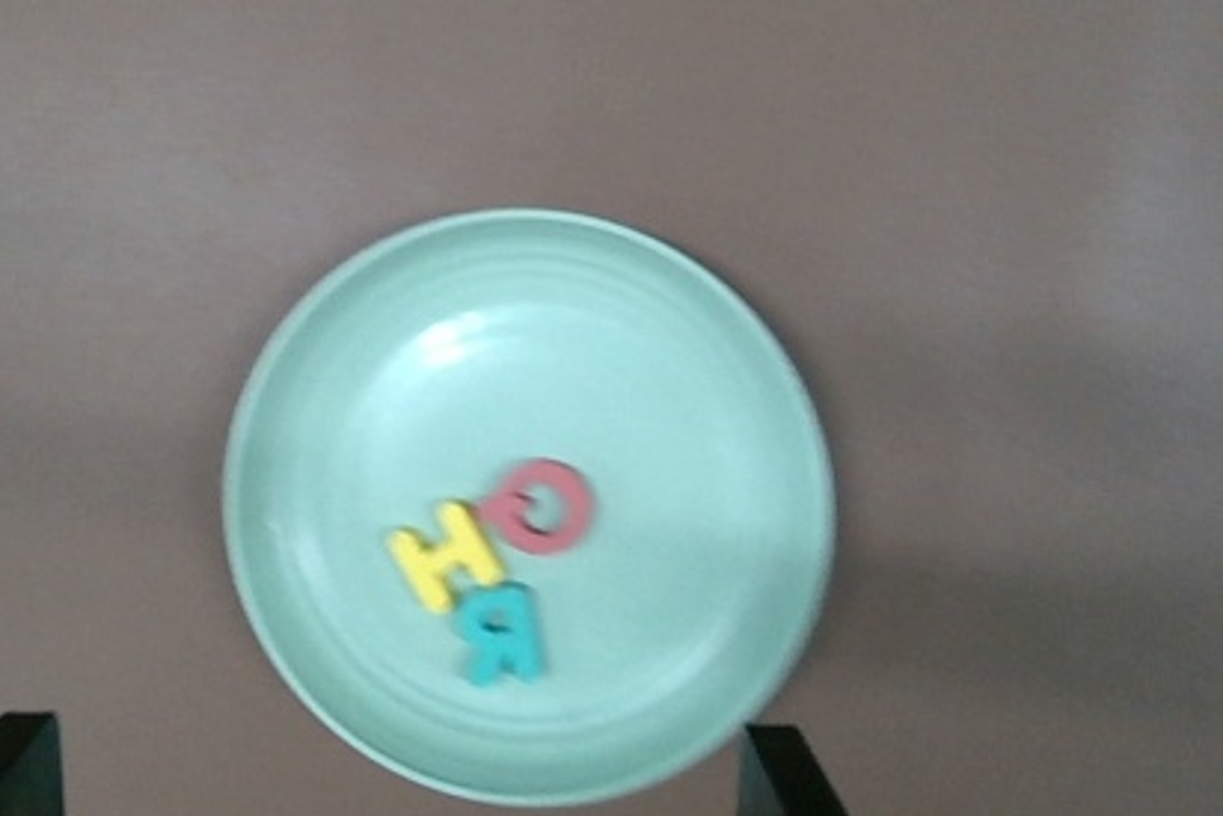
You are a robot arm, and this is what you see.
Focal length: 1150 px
Planning a pinch grasp on the pale mint green plate located at (x=482, y=345): how wide is it? Answer in a sentence.
The width of the pale mint green plate located at (x=482, y=345) is 20.0 centimetres.
From the camera, how far is the pale mint green plate located at (x=482, y=345)? Answer in a sentence.
The camera sees the pale mint green plate located at (x=482, y=345) at a depth of 39.7 centimetres.
